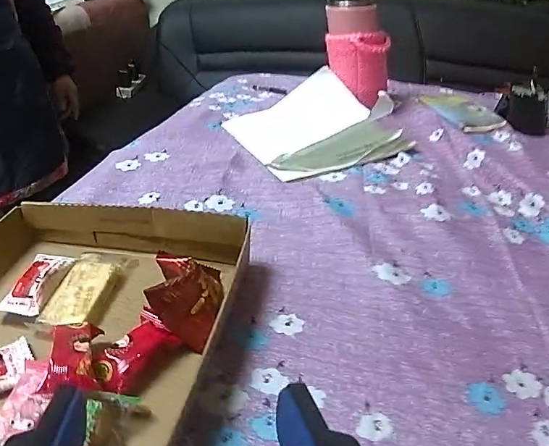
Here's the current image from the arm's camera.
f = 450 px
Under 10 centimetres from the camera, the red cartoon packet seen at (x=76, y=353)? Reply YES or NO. NO
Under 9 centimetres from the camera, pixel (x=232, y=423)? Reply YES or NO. NO
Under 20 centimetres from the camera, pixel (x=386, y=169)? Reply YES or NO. NO
